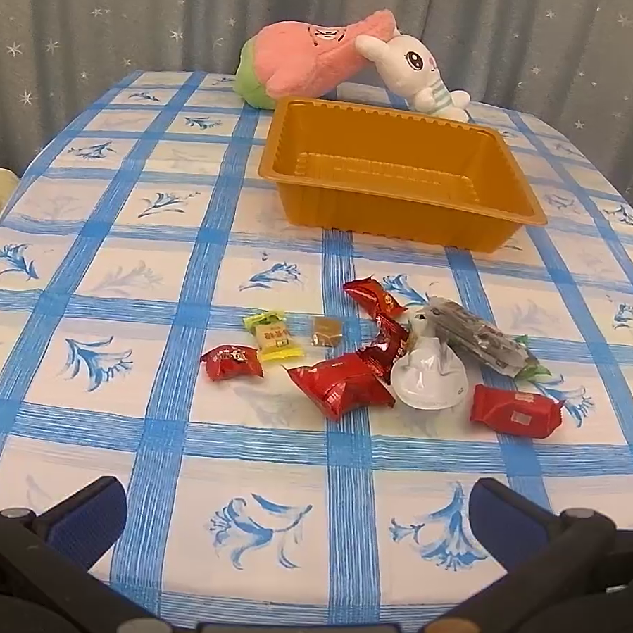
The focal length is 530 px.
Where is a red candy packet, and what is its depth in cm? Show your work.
Position in the image: (341, 383)
Endpoints: (334, 358), (347, 411)
Size in the image = √((347 − 334)² + (411 − 358)²) = 55 px
Physical size ≈ 3.5 cm
Distance = focal length × physical size / size in the image = 530 × 3.5 / 55 = 33.7 cm
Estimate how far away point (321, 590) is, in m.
0.260
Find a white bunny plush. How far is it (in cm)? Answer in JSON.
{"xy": [404, 62], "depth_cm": 62.4}
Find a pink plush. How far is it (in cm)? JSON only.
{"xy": [291, 59], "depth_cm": 63.3}
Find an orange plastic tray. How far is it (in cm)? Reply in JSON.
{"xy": [377, 170], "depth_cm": 59.3}
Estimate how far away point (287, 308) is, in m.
0.414
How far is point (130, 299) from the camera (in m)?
0.404
